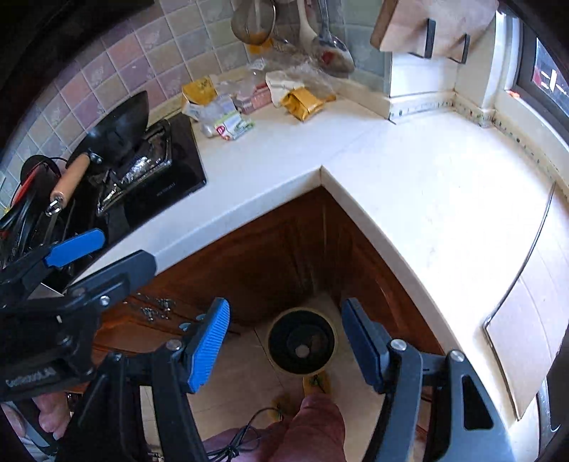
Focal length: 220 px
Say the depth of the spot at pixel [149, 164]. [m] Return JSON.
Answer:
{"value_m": 0.354}
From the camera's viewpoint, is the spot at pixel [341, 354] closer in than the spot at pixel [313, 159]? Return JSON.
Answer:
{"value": false}
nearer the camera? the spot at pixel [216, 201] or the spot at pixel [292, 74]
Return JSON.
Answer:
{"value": "spot at pixel [216, 201]"}
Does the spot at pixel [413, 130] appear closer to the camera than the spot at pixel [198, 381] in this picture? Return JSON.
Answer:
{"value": false}
